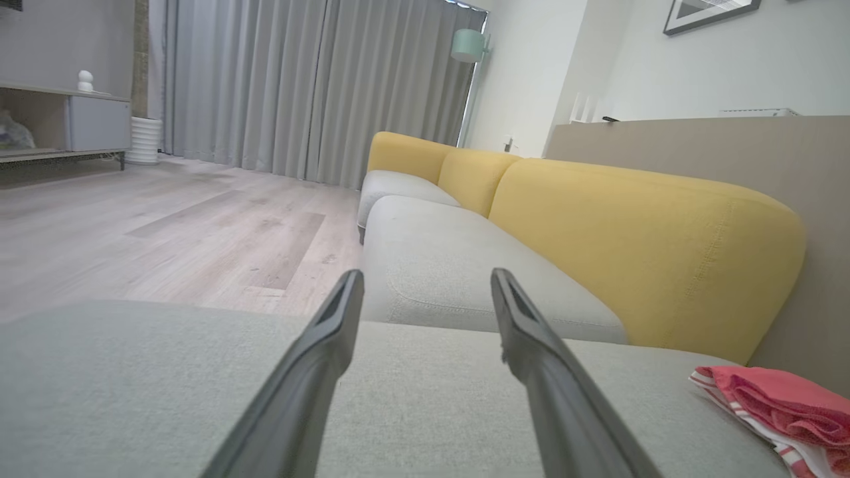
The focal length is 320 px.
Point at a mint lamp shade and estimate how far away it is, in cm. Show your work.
Location: (469, 42)
Edge pixels: (451, 43), (484, 48)
Size in the image = √((484 - 451)² + (48 - 43)²) = 33 px
True size ≈ 29.5 cm
Distance from the camera = focal length × true size / size in the image = 320 × 29.5 / 33 = 286.1 cm
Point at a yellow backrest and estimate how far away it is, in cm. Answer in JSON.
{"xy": [631, 239], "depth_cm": 79.5}
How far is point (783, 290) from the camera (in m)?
0.66
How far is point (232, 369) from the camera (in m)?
0.28
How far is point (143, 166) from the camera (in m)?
2.47
